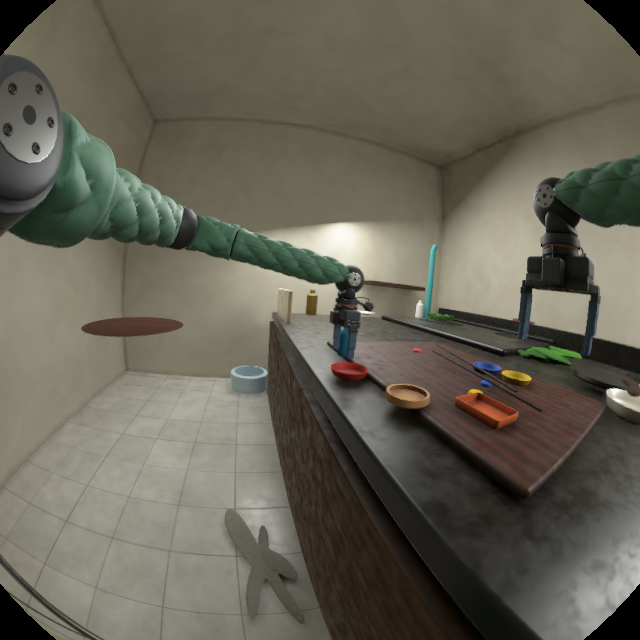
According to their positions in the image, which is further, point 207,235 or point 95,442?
point 95,442

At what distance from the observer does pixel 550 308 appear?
64.92 inches

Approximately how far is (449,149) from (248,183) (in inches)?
104.74

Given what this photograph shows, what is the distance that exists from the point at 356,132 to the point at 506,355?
119.68 inches

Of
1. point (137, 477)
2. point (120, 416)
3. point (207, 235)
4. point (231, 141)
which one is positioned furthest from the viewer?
point (231, 141)

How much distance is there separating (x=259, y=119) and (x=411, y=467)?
3478mm

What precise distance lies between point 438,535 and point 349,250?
2931mm

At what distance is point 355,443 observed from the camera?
41.7cm

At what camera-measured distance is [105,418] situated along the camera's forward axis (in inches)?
54.78

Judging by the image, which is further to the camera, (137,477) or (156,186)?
(156,186)

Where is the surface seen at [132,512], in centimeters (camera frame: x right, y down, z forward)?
(-93.1, 95.6, 72.1)

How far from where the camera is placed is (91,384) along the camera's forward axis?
1601 mm

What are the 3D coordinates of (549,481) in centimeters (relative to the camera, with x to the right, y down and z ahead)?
(36.5, 25.7, 21.4)

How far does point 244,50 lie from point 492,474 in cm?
284.9

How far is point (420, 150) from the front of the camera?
2715mm

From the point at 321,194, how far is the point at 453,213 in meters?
1.875

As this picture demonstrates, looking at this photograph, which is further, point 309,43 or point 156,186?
point 156,186

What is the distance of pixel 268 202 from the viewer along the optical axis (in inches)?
101.25

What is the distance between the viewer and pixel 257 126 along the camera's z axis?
236.2 centimetres

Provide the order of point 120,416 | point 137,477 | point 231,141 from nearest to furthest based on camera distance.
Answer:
1. point 137,477
2. point 120,416
3. point 231,141

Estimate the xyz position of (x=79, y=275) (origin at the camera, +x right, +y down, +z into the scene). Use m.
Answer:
(-2.055, -0.380, 1.406)

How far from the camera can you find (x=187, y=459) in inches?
49.95

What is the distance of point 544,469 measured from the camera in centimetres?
22.0
